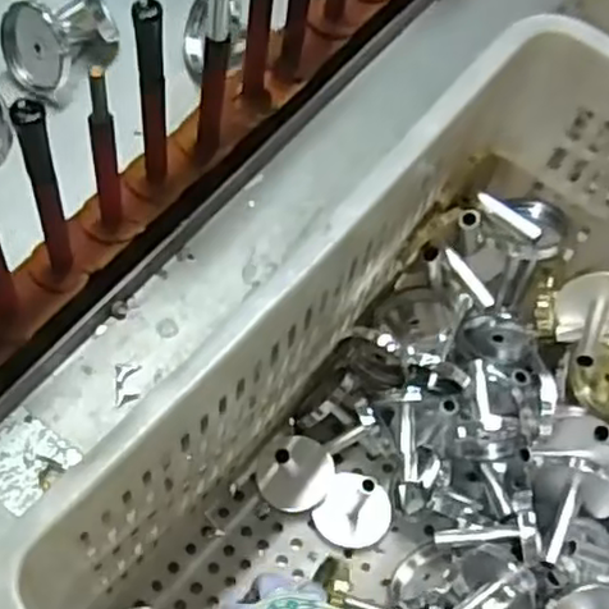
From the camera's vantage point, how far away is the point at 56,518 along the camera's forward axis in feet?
1.216

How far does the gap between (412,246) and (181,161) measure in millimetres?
189

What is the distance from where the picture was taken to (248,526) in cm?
65.7

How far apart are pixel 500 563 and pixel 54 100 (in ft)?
1.631

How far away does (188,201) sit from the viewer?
0.611 metres

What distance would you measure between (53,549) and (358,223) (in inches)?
10.21

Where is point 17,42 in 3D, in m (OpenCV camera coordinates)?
(-0.231, -0.203, 0.660)

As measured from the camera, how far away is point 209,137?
24.33 inches

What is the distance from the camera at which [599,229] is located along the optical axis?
65.8 cm

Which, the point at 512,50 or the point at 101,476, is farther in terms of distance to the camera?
the point at 512,50

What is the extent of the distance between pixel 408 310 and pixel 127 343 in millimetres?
265

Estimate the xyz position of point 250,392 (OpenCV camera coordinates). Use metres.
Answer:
(-0.036, 0.057, 0.510)

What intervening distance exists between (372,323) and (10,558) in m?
0.397

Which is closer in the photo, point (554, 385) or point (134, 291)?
point (134, 291)

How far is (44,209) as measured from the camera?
0.506 m

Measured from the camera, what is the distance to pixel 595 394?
67.8 centimetres

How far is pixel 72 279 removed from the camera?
0.555m

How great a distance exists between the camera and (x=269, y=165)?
0.643 meters

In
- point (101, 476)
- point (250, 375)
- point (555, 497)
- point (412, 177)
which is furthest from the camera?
point (555, 497)

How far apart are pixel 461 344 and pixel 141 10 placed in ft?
1.254

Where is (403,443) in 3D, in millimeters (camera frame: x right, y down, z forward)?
(82, 119, 679)

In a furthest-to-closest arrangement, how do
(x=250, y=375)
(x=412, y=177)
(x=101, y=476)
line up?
(x=412, y=177) → (x=250, y=375) → (x=101, y=476)
